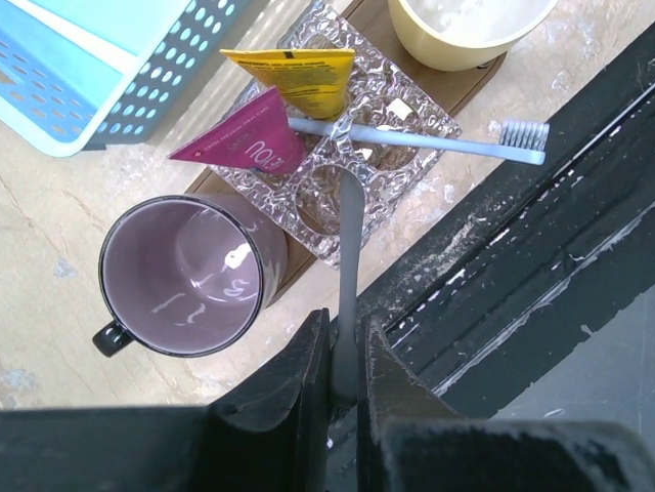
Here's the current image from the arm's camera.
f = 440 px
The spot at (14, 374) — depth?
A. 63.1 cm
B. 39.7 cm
B
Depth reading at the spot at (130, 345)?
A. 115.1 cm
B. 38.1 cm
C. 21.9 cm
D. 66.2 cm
B
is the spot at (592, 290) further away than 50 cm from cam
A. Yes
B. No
B
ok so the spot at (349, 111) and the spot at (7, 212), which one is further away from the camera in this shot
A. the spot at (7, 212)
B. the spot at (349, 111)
A
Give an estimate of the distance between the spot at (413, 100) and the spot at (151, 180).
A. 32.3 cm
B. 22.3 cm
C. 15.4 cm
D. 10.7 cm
B
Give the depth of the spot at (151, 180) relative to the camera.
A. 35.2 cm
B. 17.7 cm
A
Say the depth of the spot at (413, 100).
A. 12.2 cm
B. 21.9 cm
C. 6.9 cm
B
